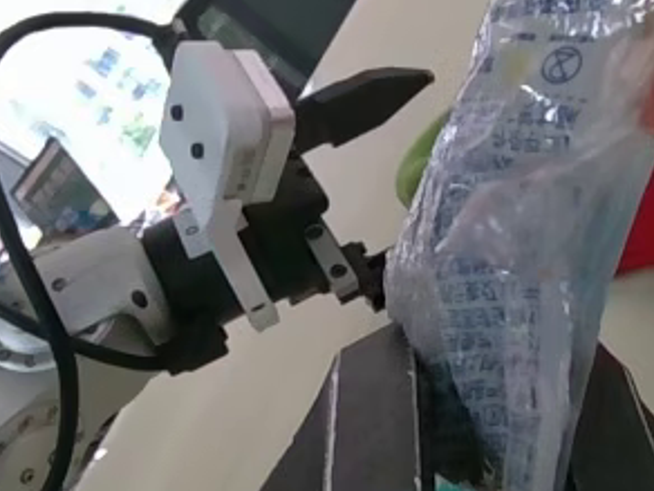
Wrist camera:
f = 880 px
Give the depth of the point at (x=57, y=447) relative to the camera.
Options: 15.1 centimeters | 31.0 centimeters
31.0 centimeters
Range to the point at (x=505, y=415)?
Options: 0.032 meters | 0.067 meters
0.067 meters
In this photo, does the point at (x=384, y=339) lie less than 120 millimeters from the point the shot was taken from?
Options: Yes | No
Yes
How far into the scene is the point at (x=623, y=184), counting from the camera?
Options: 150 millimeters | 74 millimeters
74 millimeters
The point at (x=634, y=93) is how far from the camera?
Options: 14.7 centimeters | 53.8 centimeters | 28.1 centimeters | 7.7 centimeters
7.7 centimeters
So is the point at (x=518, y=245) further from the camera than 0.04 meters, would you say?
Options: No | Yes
Yes
